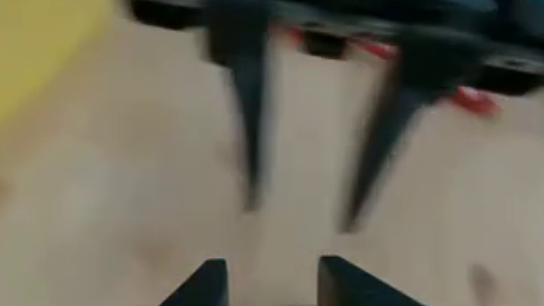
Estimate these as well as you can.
So how far away from us is the point at column 497, row 191 in this picture?
Approx. 41.1cm
Check the photo: how much farther is the point at column 500, row 157 than the point at column 24, row 182?
Approx. 13.9cm
Who is nearer to the camera, the point at column 0, row 181 or the point at column 492, row 167?
The point at column 0, row 181
What's the camera's distance to the point at column 101, row 140?
Approx. 32.9cm
Find the depth of the point at column 9, row 24.
Approx. 35.7cm
